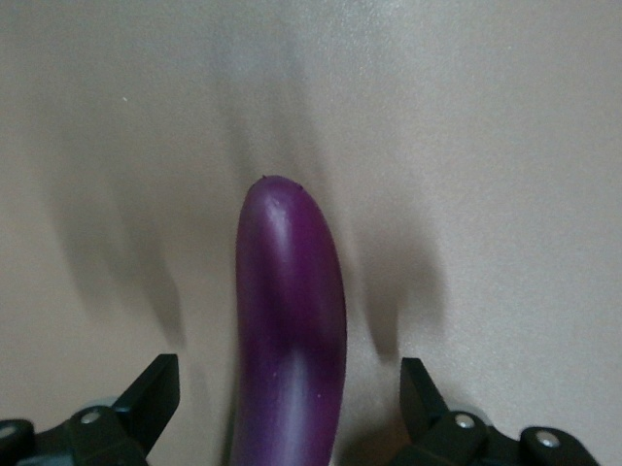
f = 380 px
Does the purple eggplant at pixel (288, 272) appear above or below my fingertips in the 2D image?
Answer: above
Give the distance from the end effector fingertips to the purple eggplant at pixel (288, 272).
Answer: approx. 70 mm
